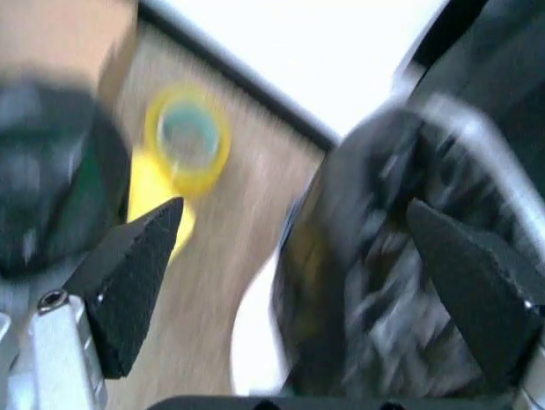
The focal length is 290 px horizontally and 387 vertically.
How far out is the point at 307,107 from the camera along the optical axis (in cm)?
50.1

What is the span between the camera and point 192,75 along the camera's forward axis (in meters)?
0.510

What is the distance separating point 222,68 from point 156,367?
1.193 feet

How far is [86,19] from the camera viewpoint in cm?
39.8

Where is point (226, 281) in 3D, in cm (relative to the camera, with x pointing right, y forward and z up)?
(-6.8, 42.3, -8.6)

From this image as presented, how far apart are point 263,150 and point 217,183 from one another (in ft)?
0.348

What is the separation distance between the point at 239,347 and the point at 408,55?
38.3 cm

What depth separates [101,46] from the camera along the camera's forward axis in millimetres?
396

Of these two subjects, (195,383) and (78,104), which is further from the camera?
(195,383)

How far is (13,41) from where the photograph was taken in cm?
34.6

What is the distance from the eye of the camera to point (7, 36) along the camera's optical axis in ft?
1.129

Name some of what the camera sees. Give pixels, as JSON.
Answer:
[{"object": "bag", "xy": [386, 287]}]

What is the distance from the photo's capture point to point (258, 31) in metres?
0.439

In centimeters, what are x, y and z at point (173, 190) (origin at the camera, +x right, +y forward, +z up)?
(-14.0, 40.4, 1.6)

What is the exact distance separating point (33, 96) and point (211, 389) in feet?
1.015

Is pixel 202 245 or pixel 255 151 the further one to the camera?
pixel 255 151

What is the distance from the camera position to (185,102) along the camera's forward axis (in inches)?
17.42

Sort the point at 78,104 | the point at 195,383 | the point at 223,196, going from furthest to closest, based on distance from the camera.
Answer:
the point at 223,196
the point at 195,383
the point at 78,104
